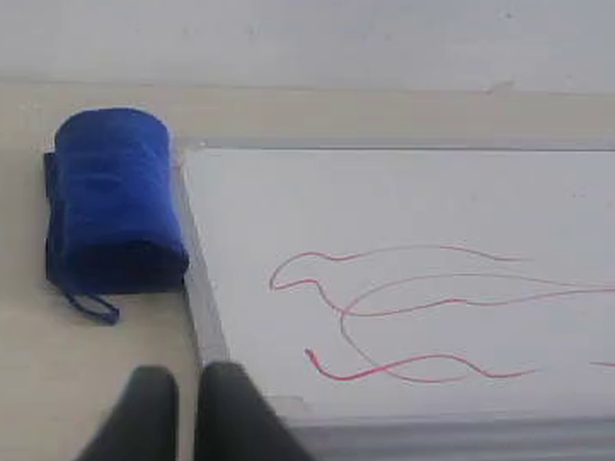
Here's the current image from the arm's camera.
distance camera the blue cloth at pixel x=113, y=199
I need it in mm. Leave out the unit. 448
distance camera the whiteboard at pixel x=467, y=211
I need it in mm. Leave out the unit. 539
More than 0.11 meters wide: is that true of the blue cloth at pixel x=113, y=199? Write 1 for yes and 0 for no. 0
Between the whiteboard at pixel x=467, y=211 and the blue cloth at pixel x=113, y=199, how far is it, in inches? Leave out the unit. 9.3
